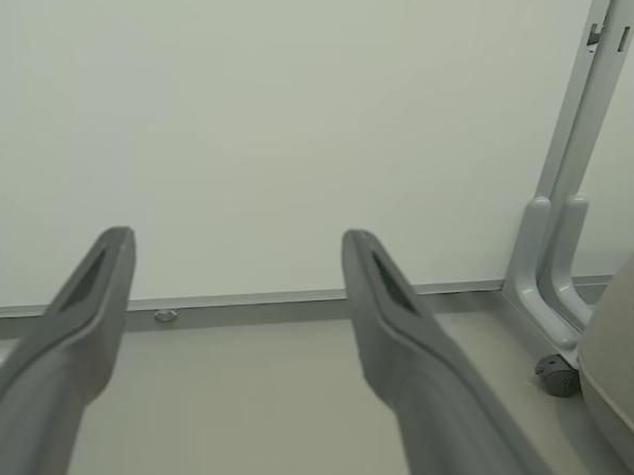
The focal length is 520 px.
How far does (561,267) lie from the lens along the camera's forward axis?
3.087 ft

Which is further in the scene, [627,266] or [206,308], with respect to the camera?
[206,308]

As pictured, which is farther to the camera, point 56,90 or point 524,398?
point 524,398

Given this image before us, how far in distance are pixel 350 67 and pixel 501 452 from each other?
0.678m

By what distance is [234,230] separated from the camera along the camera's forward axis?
770 mm

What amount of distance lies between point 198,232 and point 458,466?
0.714 meters

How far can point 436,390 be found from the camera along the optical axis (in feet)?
0.253

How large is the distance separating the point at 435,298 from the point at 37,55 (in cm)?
74.7

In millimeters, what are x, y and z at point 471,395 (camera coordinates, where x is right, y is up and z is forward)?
(21, -21, 75)

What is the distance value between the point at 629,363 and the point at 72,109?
0.725 metres

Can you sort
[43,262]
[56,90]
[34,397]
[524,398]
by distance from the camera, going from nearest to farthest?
[34,397], [56,90], [43,262], [524,398]

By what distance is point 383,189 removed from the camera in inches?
31.64

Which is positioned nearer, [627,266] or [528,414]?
[627,266]

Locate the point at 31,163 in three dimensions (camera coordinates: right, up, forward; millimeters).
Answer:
(-377, 99, 632)

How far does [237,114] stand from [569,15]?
18.45 inches

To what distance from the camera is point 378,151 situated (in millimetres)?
770

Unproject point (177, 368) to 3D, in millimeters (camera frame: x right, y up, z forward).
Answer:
(-213, -202, 780)

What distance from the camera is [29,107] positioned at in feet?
1.959

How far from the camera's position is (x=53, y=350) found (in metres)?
0.071

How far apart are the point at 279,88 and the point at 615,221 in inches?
24.85

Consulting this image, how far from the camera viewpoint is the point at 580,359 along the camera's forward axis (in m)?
0.734

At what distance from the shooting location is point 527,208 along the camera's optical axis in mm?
886

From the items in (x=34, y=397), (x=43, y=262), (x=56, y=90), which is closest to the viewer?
(x=34, y=397)
